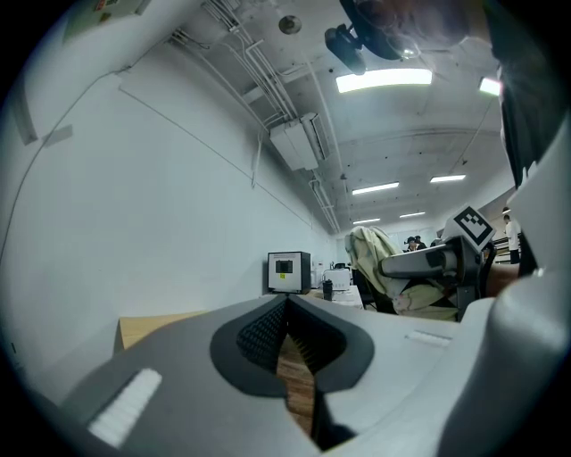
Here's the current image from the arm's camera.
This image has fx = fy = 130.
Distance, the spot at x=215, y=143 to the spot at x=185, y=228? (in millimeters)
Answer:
approx. 901 millimeters
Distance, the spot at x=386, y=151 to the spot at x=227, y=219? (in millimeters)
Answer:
approx. 3812 millimeters
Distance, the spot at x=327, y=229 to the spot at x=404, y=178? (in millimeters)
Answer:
approx. 3649 millimeters
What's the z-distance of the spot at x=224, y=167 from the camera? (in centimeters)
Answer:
approx. 122.1 centimeters
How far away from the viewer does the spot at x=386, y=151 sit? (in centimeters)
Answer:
approx. 259.8 centimeters
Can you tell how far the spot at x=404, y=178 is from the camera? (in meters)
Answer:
approx. 3.485 meters
